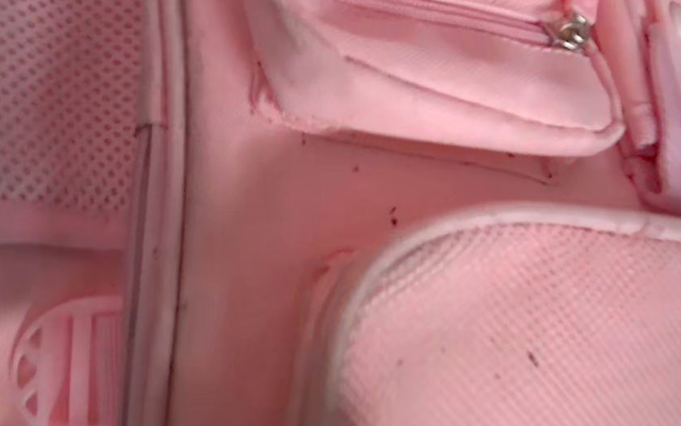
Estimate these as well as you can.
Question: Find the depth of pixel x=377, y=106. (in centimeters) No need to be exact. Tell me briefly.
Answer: The distance between the lens and pixel x=377, y=106 is 12 cm.

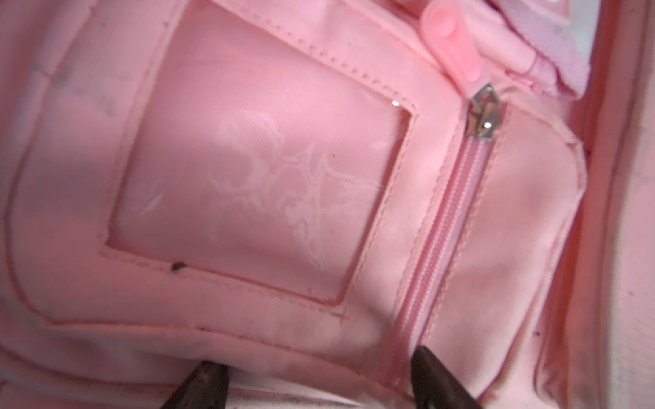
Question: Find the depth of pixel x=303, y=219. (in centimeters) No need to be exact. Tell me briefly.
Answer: The distance between the lens and pixel x=303, y=219 is 9 cm.

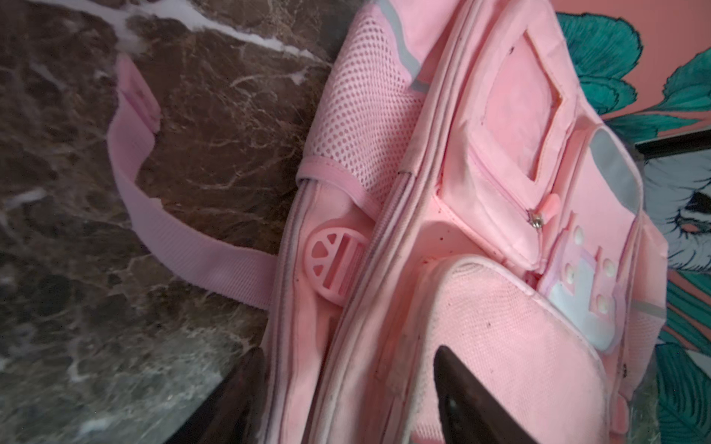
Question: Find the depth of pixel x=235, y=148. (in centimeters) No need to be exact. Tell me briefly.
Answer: The distance between the lens and pixel x=235, y=148 is 12 cm.

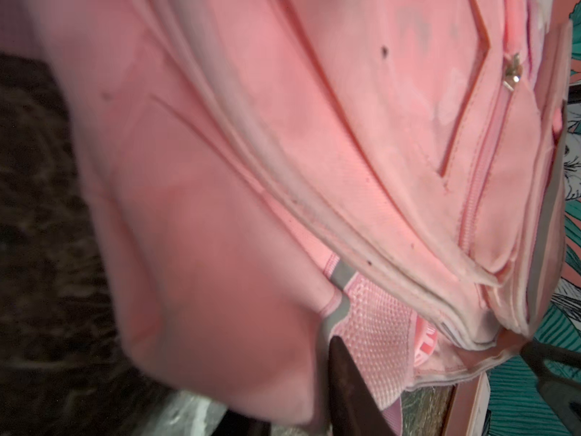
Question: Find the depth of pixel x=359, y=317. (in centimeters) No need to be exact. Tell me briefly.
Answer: The distance between the lens and pixel x=359, y=317 is 10 cm.

